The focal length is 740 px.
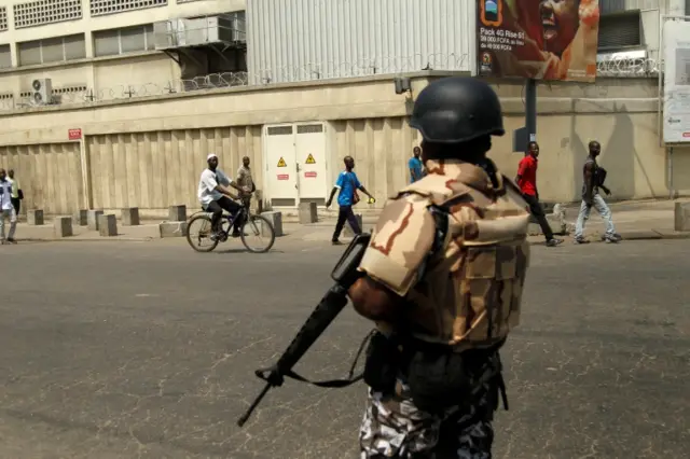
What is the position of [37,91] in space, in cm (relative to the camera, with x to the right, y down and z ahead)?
(-1067, -480, 2583)

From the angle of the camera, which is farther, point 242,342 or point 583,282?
point 583,282

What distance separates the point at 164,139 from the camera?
21.4 meters

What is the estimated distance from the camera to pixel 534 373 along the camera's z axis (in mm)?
5070

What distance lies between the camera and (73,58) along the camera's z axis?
1109 inches

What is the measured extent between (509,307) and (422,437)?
0.49 metres

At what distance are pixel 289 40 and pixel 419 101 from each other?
1912 cm

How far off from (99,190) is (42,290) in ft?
46.8

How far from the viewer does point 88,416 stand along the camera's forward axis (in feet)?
15.1

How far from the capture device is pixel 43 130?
926 inches

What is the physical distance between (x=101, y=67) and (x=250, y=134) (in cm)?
1040

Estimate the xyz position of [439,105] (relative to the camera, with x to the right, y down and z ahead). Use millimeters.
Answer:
(287, -379, 2270)

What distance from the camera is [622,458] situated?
3.75 meters

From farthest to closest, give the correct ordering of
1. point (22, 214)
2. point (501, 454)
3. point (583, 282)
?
1. point (22, 214)
2. point (583, 282)
3. point (501, 454)

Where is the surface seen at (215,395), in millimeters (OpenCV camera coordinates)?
(-852, 1093, 4887)

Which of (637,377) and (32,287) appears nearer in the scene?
(637,377)

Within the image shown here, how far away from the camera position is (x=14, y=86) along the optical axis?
29297 mm

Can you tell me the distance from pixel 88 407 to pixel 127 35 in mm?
24420

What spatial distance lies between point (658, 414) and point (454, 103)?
2.89 metres

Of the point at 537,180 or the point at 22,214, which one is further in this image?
the point at 22,214

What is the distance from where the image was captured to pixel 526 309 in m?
7.02

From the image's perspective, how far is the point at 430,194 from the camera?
2.15 m

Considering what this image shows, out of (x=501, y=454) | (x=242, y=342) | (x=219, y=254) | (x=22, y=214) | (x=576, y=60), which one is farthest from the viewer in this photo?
(x=22, y=214)
